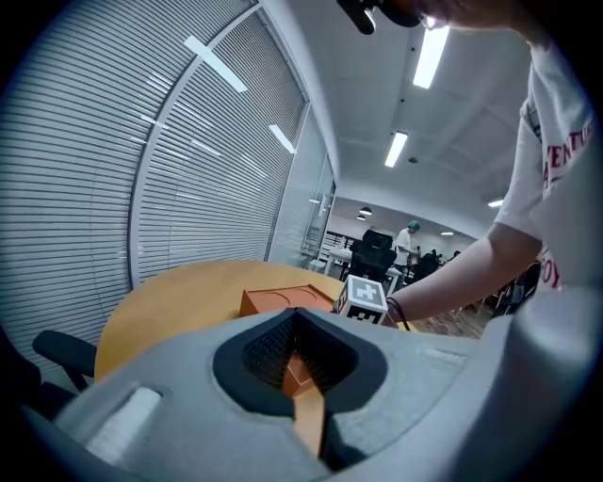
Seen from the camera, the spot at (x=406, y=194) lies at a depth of 3.6 m.
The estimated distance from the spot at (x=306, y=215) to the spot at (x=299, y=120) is 1.3 m.
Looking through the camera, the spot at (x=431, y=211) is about 3.4 m away.
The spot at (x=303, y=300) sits 0.4 m from the camera.
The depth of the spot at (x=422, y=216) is 3.5 m.
